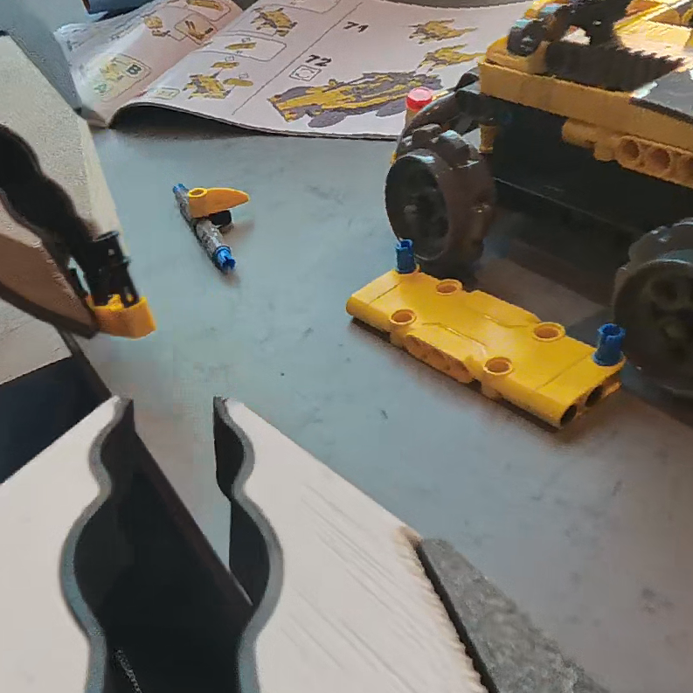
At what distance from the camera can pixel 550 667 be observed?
80 mm

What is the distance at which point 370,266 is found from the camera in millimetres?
241

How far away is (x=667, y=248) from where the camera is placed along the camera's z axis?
0.17m

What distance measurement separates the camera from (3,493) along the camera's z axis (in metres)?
0.10

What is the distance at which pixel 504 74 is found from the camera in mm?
219

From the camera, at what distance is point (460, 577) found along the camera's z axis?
0.09 metres

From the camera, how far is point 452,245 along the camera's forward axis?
21.5 centimetres

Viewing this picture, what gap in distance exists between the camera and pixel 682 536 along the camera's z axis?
0.15 metres
